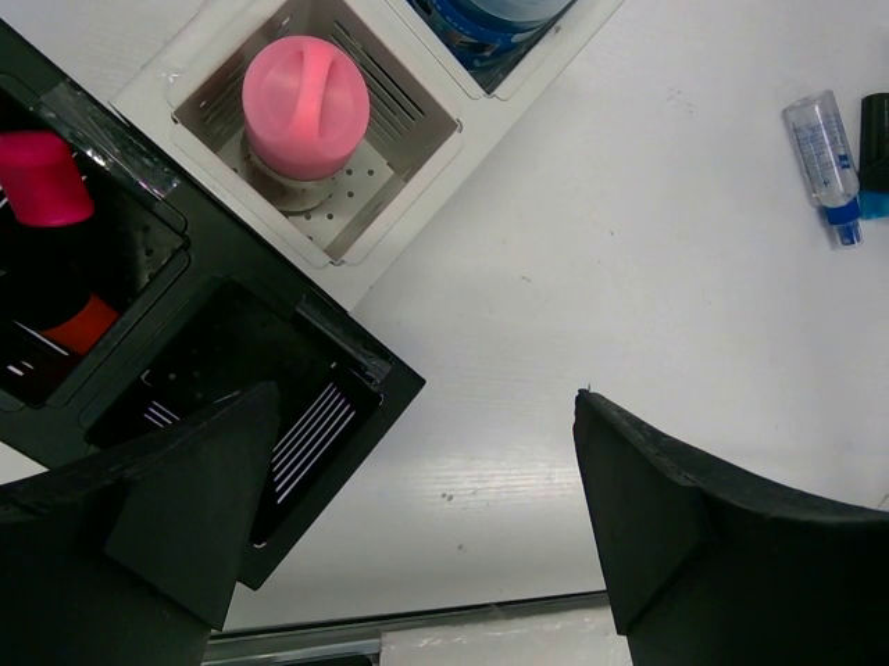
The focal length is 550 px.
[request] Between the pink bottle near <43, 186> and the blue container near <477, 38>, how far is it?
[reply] 174 mm.
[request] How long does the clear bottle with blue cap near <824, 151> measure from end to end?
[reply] 133 mm.
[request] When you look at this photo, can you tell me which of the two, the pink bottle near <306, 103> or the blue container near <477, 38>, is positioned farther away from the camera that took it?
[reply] The blue container.
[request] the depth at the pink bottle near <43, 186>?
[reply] 201 mm.
